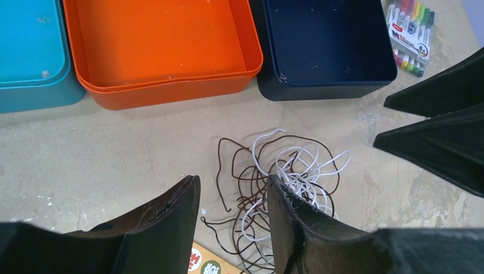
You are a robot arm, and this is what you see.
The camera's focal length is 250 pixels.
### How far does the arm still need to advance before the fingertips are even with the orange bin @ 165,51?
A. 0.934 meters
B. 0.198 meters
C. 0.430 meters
B

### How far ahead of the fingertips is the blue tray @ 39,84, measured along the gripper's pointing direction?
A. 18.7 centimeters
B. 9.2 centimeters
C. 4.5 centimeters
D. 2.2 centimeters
B

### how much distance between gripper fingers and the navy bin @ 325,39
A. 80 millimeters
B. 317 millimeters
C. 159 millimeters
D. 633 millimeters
B

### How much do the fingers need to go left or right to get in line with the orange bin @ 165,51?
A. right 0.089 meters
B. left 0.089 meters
B

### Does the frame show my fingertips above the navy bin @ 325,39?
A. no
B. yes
A

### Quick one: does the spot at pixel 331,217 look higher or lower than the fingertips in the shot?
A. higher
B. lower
B

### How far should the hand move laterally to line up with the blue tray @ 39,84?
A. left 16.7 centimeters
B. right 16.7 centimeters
A

